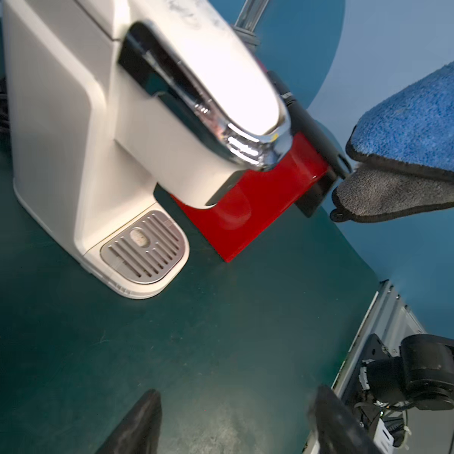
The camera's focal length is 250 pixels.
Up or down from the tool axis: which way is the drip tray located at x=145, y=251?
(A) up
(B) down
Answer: (B)
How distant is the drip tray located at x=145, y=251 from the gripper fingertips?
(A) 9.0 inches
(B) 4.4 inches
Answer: (A)
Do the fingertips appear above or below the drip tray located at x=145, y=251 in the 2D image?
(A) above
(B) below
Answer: (B)
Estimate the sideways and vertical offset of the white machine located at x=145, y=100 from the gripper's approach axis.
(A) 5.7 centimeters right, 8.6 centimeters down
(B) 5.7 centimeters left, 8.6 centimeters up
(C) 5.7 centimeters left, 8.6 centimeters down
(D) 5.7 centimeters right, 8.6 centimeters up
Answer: (B)
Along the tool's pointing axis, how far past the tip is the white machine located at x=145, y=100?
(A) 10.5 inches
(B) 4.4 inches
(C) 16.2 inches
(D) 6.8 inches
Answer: (B)
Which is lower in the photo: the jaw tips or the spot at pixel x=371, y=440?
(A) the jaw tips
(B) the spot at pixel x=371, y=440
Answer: (B)
